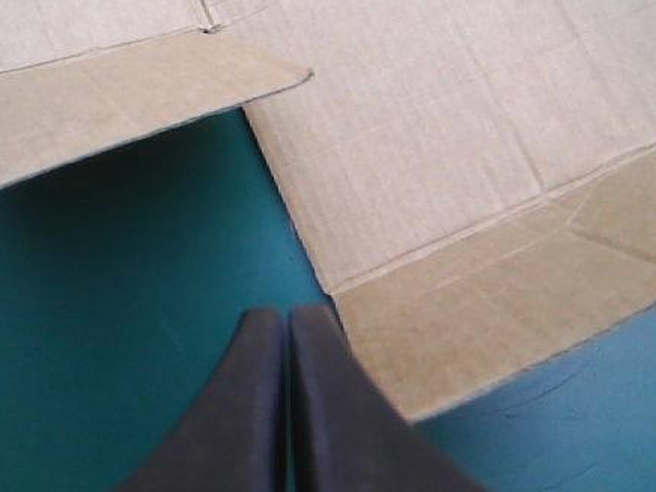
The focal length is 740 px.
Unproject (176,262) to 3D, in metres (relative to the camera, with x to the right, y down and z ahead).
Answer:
(-0.049, 0.005, 0.243)

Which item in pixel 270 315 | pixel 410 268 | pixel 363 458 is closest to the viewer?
pixel 363 458

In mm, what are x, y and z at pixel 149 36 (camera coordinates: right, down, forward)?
(-62, -72, 249)

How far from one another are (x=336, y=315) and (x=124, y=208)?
0.08 m

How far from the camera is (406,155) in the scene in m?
0.24

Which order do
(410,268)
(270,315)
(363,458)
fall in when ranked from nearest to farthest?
(363,458) < (270,315) < (410,268)

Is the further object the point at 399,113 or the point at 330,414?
the point at 399,113

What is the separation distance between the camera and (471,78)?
0.24m

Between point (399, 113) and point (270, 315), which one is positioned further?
point (399, 113)

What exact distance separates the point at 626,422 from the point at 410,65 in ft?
0.41

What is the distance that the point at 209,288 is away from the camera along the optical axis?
0.24 meters

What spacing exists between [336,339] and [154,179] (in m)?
0.16

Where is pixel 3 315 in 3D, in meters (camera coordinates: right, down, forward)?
(-0.107, 0.023, 0.245)

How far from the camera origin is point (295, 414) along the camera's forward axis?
101 mm

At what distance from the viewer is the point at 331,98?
9.62 inches

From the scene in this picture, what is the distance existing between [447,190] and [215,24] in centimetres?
9.7

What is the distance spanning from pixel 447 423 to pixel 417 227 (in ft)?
0.19

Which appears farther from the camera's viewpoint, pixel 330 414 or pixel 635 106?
pixel 635 106

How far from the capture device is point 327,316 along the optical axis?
0.11 meters

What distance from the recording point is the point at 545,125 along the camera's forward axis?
239 mm

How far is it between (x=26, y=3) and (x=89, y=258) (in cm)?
9.3

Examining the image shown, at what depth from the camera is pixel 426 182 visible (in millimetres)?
240

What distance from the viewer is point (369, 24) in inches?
9.69
